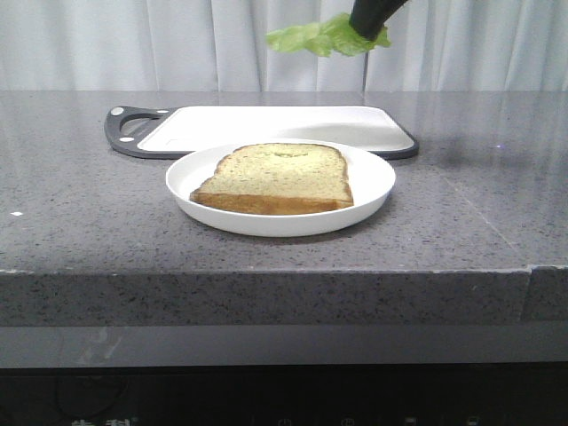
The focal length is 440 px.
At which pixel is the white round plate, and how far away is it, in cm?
(373, 181), 37.7 cm
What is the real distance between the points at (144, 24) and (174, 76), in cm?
10.3
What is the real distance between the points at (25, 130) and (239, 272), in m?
0.81
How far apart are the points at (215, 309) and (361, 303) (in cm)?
9.0
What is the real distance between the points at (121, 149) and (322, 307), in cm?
31.5
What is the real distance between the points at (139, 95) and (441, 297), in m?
0.76
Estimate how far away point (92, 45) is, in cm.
82.8
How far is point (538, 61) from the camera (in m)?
0.83
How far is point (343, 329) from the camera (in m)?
0.30
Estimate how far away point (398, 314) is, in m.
0.27
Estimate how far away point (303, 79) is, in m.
0.85
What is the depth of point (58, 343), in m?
0.30
